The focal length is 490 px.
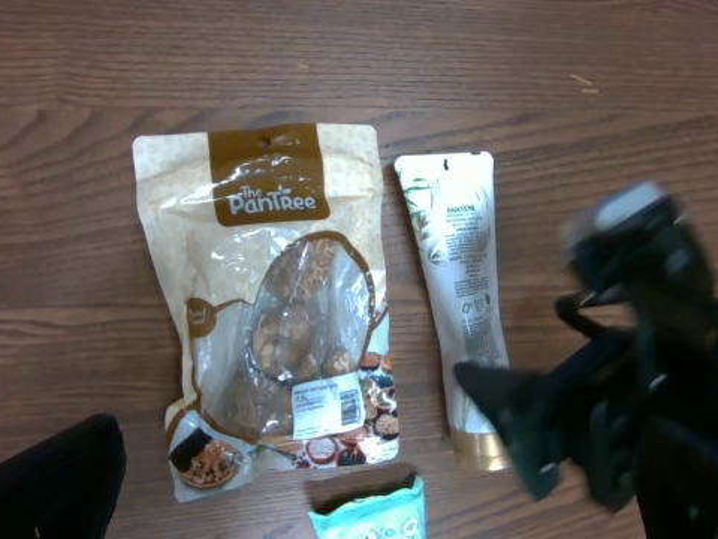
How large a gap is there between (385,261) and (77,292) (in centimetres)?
20.0

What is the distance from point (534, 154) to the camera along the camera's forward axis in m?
0.360

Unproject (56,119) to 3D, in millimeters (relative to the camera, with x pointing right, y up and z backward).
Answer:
(-187, 93, -303)

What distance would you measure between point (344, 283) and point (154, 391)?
142 mm

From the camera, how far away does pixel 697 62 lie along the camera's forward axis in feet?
1.252

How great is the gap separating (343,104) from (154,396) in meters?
0.231

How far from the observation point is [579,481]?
377 mm

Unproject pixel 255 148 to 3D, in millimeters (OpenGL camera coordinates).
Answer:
(-65, 75, -305)

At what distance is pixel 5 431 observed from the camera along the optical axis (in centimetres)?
30.5

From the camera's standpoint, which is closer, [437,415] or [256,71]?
[256,71]

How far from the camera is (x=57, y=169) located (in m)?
0.304

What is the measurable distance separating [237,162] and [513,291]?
216 mm

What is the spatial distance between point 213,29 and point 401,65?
5.02 inches

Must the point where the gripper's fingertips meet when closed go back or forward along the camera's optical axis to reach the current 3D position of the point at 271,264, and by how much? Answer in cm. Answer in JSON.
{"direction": "forward", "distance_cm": 20.3}

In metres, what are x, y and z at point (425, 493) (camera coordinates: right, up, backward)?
(0.049, -0.165, -0.355)

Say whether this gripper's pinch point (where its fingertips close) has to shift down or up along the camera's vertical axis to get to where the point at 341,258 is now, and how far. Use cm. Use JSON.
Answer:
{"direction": "up", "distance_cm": 4.1}

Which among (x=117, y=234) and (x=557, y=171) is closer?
(x=117, y=234)

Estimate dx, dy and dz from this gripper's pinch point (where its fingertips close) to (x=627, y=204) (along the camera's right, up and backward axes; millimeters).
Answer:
(109, 61, -102)

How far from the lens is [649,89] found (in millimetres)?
375

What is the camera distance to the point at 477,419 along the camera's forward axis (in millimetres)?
305

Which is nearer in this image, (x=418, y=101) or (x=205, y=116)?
(x=205, y=116)

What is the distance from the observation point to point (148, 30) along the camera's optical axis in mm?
311

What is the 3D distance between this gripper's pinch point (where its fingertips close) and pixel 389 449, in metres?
0.257

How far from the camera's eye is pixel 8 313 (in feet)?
0.993

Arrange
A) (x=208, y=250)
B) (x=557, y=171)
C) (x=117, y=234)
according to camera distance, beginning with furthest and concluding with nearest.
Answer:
1. (x=557, y=171)
2. (x=117, y=234)
3. (x=208, y=250)

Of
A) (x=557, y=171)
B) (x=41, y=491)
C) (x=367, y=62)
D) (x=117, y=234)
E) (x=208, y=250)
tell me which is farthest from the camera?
(x=557, y=171)

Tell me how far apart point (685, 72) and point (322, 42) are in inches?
11.49
